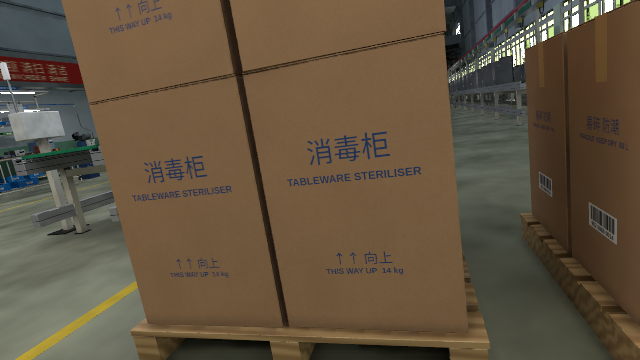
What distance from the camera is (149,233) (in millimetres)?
1116

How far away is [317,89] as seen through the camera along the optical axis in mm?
880

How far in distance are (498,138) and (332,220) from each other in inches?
189.05

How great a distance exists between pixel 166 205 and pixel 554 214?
1.38m

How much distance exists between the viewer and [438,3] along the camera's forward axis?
0.77 metres

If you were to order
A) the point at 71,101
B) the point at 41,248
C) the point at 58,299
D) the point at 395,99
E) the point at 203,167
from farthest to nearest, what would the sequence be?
the point at 71,101 → the point at 41,248 → the point at 58,299 → the point at 203,167 → the point at 395,99

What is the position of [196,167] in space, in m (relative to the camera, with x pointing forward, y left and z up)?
(1.018, 0.354, 0.036)

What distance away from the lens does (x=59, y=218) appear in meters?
3.01

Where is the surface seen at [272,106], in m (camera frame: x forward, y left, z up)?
(0.922, 0.123, 0.191)

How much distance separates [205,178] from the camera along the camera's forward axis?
3.340 ft

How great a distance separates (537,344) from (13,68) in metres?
14.05

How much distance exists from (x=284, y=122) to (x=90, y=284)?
172.7 centimetres

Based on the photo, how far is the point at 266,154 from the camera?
95.7cm

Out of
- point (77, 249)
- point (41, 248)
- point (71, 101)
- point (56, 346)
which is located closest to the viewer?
point (56, 346)

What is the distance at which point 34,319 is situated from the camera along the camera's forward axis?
1.64 m

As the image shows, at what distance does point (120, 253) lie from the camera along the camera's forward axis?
7.974 ft

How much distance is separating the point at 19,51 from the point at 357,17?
1393.8 cm

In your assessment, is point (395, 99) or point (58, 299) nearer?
point (395, 99)

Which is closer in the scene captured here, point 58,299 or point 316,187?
point 316,187

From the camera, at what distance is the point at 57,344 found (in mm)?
1396

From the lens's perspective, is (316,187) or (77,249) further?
(77,249)

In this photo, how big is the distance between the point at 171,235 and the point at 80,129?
1405.9 centimetres

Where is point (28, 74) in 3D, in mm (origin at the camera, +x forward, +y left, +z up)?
(10876, 8929, 3232)
